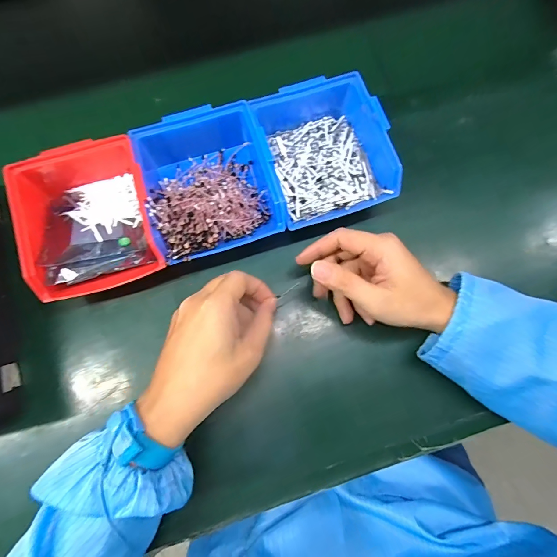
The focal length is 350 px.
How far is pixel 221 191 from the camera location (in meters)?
0.37

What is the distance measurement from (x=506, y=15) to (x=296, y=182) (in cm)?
49.0

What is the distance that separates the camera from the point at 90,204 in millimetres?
361

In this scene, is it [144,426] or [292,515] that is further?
[292,515]

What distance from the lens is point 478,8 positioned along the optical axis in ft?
1.94

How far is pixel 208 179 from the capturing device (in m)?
0.37

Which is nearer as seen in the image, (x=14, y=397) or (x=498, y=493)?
(x=14, y=397)

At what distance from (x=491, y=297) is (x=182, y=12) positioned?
3.869 ft

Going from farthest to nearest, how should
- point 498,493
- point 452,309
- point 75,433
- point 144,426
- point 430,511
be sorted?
1. point 498,493
2. point 430,511
3. point 75,433
4. point 452,309
5. point 144,426

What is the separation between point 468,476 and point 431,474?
2.48 inches

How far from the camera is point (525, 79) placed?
53.9 centimetres

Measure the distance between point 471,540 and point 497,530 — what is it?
27 millimetres

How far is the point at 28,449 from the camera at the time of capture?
1.090ft

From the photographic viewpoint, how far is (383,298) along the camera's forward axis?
0.30 metres

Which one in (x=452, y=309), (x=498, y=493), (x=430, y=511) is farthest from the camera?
(x=498, y=493)

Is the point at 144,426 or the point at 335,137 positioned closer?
the point at 144,426

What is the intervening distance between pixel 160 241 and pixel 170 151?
125 mm

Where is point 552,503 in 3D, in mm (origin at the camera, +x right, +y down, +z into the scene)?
(473, 388, 601)

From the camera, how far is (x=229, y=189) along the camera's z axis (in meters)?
0.38

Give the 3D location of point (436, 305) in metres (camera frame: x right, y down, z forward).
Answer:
(0.138, 0.023, 0.305)

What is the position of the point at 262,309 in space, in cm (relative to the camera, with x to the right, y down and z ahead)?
(-1.4, 2.8, 31.2)

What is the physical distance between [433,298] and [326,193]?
0.16 meters

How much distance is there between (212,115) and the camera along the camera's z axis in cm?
35.2
